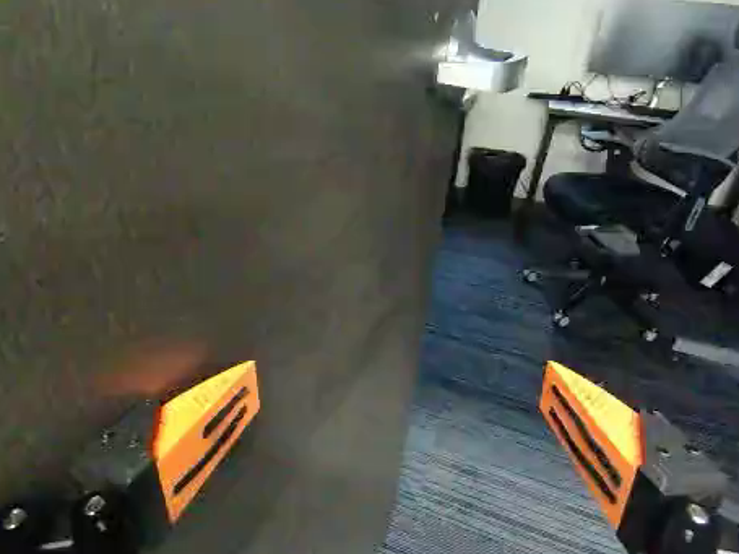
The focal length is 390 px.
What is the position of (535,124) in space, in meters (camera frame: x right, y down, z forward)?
(1.098, -1.012, 2.528)

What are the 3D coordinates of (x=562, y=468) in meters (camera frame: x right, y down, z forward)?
(0.563, 0.560, 1.083)

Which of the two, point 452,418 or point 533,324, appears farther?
point 533,324

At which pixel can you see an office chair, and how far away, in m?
[666,164], 1.433 m

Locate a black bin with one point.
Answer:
[491, 181]

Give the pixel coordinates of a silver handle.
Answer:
(481,67)

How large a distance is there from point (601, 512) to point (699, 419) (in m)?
0.59

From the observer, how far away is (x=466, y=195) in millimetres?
2753

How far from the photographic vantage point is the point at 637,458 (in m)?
0.11

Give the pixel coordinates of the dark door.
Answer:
(164, 124)

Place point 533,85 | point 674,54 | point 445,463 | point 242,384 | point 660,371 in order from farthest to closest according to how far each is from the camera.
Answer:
point 533,85 > point 674,54 > point 660,371 > point 445,463 > point 242,384

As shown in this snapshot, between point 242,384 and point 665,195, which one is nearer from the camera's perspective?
point 242,384

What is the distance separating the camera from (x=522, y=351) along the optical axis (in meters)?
1.51

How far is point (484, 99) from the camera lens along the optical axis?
258.9 cm

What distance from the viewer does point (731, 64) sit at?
1407 millimetres

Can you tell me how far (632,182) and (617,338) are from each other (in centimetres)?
68.0

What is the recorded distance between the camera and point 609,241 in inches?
60.26

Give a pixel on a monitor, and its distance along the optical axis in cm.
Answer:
[650, 36], 200.5 cm

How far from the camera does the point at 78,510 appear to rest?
102 millimetres

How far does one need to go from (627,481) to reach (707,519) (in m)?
0.02

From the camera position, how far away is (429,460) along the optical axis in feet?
3.58

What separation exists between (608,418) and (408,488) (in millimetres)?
1030
